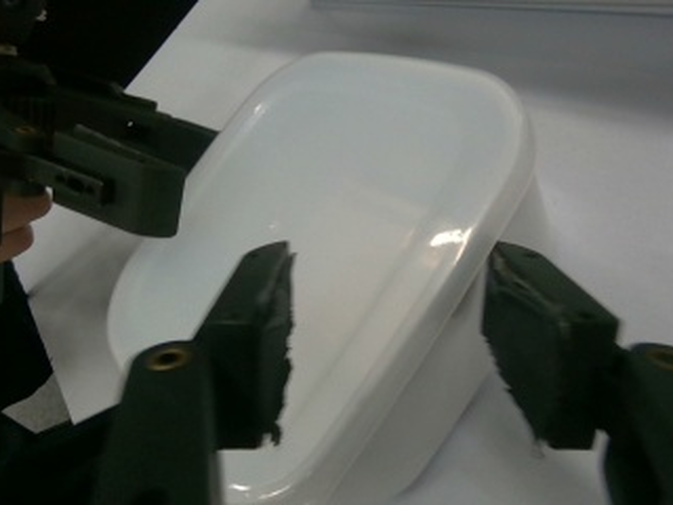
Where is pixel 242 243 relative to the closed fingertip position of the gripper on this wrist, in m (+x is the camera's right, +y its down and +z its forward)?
(-0.041, -0.011, 0.029)

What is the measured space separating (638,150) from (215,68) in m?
0.290

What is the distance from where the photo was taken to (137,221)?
0.132 metres

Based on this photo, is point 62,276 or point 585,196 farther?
point 62,276

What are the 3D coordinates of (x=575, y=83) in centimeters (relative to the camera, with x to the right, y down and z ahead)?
(9.5, -6.7, 17.7)

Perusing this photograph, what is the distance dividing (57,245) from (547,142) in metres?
0.342

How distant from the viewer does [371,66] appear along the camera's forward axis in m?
0.138

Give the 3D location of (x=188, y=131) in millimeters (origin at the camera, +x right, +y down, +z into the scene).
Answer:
(-60, -49, 186)

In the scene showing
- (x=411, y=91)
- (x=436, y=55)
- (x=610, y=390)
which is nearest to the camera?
(x=610, y=390)

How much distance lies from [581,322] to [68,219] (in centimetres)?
38.3

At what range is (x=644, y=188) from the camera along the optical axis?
146 mm

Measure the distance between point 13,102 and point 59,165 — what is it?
0.067m

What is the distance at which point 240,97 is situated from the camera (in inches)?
12.05

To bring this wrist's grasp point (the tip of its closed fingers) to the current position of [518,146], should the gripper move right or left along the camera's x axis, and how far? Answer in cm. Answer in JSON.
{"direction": "right", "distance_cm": 2.8}

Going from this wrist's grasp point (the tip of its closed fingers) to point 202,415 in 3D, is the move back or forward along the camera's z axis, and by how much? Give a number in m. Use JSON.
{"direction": "back", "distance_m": 0.054}

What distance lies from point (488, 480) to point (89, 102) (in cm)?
20.2

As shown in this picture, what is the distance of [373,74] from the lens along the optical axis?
0.136m

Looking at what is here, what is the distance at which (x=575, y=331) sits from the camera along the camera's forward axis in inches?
2.56

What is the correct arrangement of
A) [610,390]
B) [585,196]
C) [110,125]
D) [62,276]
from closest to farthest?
1. [610,390]
2. [585,196]
3. [110,125]
4. [62,276]

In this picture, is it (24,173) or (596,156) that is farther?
(596,156)

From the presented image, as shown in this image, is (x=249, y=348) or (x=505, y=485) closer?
(x=249, y=348)

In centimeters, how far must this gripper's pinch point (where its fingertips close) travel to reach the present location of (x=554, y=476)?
7.4

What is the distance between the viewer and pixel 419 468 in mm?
143

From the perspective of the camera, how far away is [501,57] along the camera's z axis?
0.203m

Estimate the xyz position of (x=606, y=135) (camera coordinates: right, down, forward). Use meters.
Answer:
(0.097, -0.042, 0.161)

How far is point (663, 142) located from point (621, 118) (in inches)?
0.69

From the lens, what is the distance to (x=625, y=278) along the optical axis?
5.39 inches
